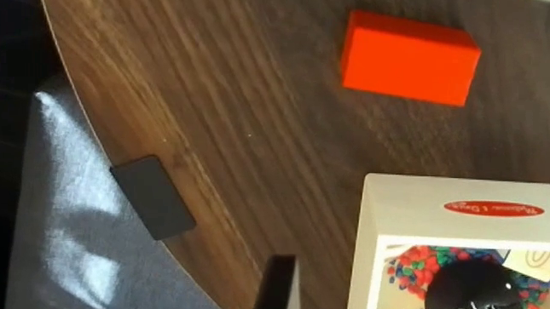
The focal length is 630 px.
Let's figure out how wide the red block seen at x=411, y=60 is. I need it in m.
0.037 metres.
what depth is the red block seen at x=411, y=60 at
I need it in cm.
28.4 centimetres.
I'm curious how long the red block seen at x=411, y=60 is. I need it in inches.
2.4 inches.
